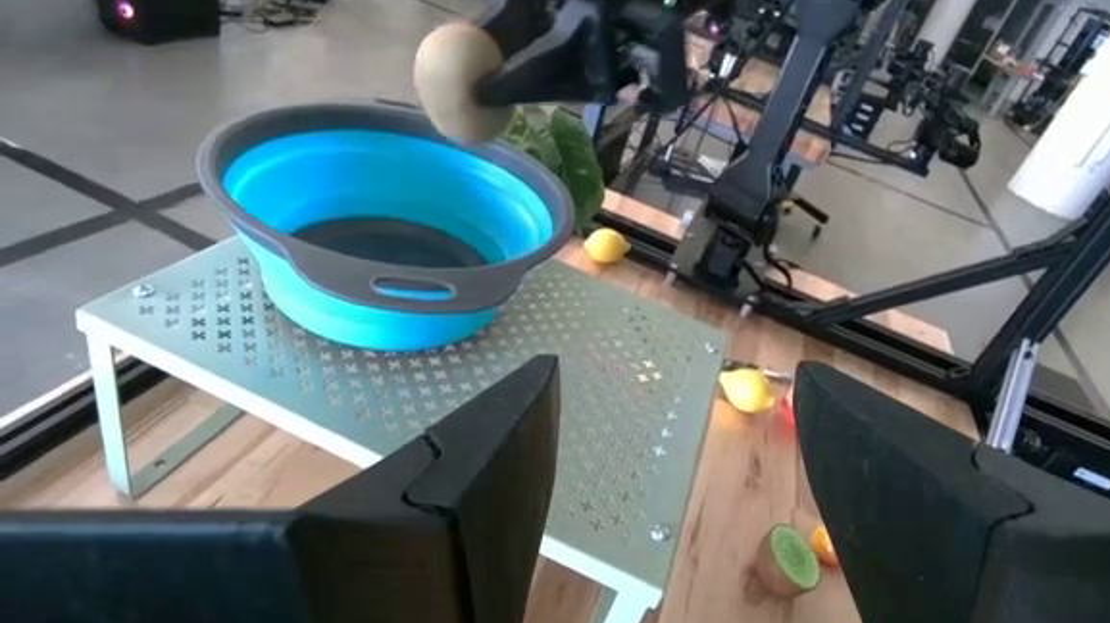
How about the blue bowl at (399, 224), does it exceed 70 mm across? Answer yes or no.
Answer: yes
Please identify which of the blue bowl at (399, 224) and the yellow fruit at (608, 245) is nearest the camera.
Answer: blue bowl
